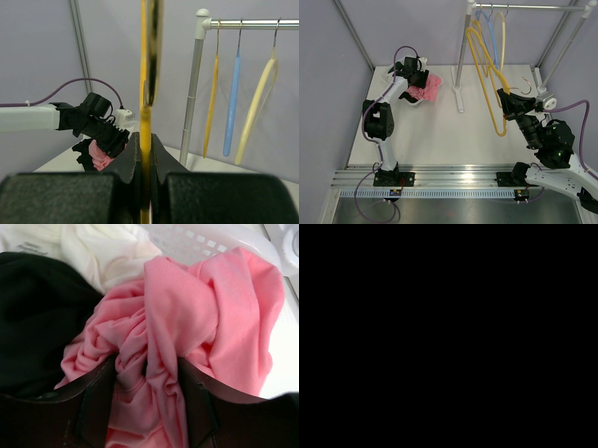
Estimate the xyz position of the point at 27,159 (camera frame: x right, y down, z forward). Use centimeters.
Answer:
(-52.6, 20.4, 83.2)

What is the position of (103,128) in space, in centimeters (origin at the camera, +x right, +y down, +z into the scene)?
(-13.5, 4.8, 57.5)

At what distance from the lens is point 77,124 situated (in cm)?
51.6

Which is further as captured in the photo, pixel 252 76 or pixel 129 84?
pixel 129 84

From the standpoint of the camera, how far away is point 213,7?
601 millimetres

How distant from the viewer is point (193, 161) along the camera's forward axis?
0.806 m

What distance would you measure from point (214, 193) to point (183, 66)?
0.730m

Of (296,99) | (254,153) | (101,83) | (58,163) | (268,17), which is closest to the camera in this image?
(268,17)

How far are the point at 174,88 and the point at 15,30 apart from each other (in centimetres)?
62.7

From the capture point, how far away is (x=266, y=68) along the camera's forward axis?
1.186 feet

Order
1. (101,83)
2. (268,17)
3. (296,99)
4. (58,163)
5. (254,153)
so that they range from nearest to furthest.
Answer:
1. (268,17)
2. (296,99)
3. (254,153)
4. (58,163)
5. (101,83)

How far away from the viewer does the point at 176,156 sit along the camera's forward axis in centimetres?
85.6

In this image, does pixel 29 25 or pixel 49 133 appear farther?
pixel 49 133

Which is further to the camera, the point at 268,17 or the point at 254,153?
the point at 254,153

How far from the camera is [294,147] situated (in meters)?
0.648

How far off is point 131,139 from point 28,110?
39.3 cm

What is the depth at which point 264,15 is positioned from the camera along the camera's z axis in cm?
54.5

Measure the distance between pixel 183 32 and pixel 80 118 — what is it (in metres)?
0.447

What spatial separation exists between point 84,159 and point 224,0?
66.6cm

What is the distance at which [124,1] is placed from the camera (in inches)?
29.14

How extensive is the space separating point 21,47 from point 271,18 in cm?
84.3

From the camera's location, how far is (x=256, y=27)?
0.388 m

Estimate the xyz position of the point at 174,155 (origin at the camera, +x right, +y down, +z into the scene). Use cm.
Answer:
(11.0, 19.1, 86.8)
